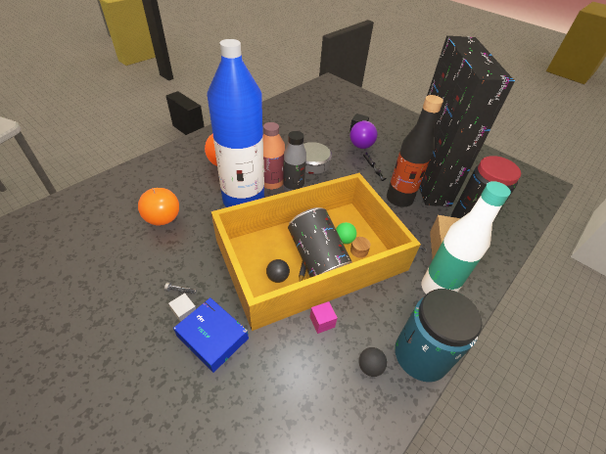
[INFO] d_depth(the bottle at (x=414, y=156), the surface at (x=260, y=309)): 14.9 centimetres
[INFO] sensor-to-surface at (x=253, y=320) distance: 53.5 centimetres
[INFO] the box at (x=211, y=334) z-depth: 52.0 centimetres
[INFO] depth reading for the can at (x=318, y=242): 57.3 centimetres
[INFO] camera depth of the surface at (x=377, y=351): 50.6 centimetres
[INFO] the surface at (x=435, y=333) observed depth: 43.3 centimetres
